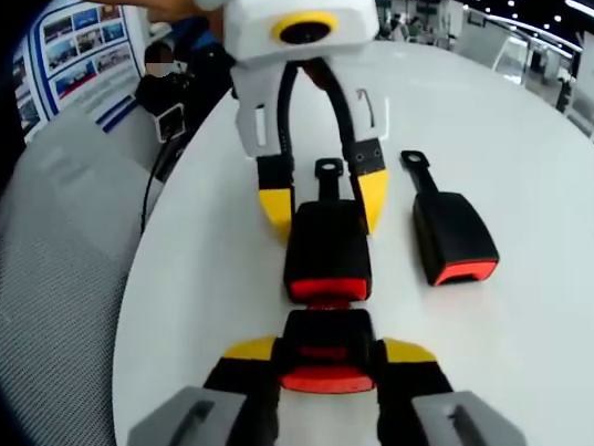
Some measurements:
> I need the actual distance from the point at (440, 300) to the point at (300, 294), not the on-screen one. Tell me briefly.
4 in or so.
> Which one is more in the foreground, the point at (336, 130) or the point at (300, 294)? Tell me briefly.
The point at (300, 294), it seems.
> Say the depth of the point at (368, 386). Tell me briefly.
Its depth is about 4 in.
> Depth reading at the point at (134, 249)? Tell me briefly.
9 in.
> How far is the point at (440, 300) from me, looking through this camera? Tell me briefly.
The point at (440, 300) sits about 5 in away.
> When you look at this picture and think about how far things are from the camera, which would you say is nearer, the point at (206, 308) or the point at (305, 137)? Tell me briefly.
Should be the point at (206, 308).
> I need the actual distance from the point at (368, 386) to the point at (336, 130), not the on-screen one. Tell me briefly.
About 11 in.
